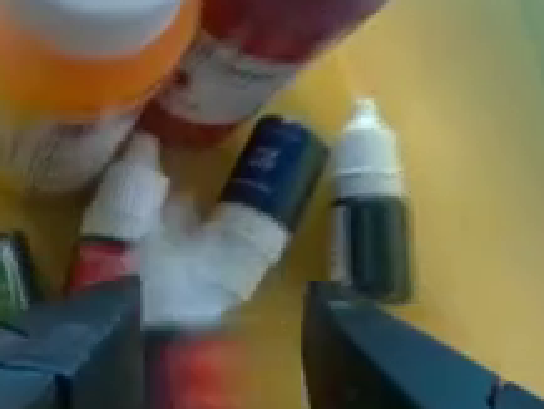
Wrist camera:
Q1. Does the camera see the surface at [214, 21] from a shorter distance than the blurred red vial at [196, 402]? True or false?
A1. True

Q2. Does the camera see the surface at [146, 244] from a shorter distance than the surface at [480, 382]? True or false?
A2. False

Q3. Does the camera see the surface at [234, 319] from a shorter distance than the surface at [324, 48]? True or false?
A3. False

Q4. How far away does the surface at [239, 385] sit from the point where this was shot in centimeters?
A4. 18.5 cm

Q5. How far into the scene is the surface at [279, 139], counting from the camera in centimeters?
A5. 18.0 cm

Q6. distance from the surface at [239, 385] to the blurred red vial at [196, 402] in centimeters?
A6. 2.3 cm

